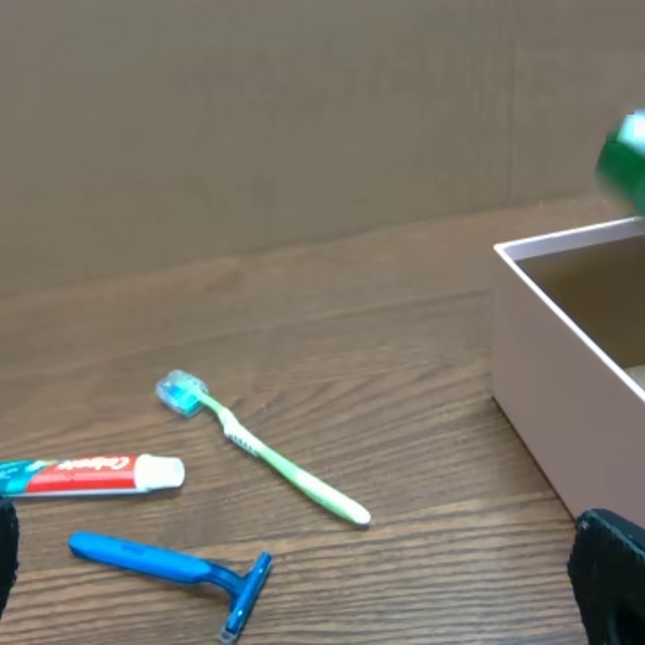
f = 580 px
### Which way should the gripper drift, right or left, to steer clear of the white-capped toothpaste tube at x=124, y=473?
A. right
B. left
A

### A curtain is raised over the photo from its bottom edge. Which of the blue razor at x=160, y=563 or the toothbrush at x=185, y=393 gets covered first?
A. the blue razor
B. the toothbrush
A

